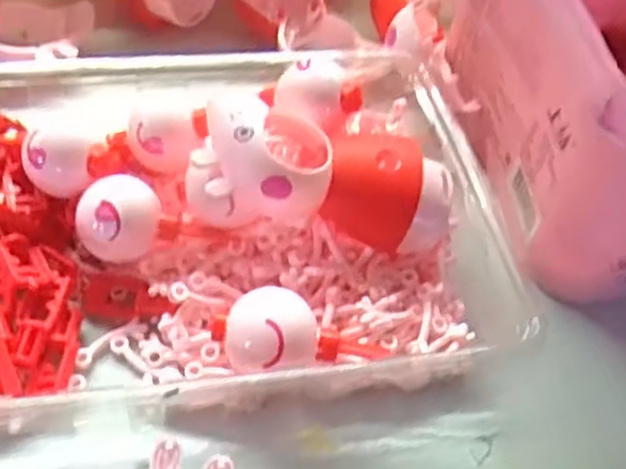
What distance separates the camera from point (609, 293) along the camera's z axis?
32.5 cm

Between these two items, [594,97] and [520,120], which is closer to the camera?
[594,97]

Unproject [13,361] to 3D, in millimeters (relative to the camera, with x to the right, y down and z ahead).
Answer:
(-110, 47, 265)

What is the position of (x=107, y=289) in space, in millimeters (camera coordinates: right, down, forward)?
(-84, 22, 298)

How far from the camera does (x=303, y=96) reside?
0.31 m

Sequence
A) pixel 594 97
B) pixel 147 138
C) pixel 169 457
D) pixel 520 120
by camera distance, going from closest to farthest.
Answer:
pixel 169 457 → pixel 594 97 → pixel 147 138 → pixel 520 120

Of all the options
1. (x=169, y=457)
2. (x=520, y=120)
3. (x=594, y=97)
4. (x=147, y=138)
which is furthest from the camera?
(x=520, y=120)

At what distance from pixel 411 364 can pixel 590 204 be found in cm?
9.4

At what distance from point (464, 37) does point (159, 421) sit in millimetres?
246

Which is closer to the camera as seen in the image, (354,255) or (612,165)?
(612,165)

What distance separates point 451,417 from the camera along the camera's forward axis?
0.959 ft

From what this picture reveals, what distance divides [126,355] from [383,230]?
4.44 inches

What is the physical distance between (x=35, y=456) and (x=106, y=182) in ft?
0.35

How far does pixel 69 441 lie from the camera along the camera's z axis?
0.876 feet

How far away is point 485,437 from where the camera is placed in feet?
0.95

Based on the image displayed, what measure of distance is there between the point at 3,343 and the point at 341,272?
0.436 feet

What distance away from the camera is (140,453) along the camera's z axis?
0.27 metres

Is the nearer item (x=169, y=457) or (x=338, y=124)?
(x=169, y=457)

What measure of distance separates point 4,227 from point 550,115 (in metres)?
0.23

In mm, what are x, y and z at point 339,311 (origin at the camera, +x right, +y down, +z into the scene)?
(10, 31, 293)

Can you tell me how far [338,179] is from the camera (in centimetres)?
29.0

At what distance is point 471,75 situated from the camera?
385mm

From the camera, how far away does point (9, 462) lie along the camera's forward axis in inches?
10.21
